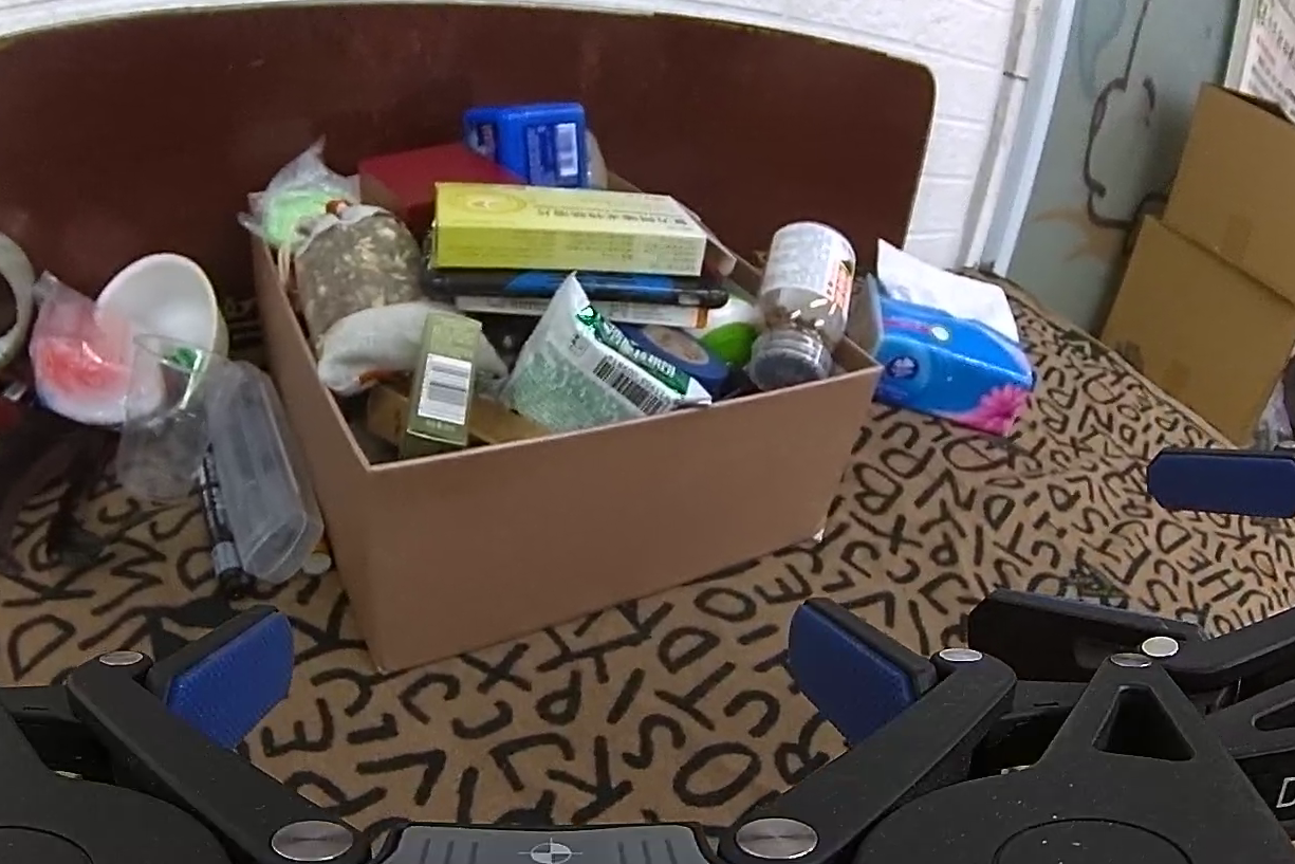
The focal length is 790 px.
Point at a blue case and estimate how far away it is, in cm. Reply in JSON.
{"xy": [526, 138], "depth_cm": 42.6}
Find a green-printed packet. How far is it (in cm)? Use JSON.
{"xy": [598, 364], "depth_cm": 31.7}
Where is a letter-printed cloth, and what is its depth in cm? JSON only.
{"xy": [618, 761], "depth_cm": 30.9}
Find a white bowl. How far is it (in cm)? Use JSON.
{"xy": [163, 312], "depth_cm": 48.7}
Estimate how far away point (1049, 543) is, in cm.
44.5
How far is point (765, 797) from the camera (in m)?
0.29
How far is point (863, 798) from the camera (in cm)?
6.6
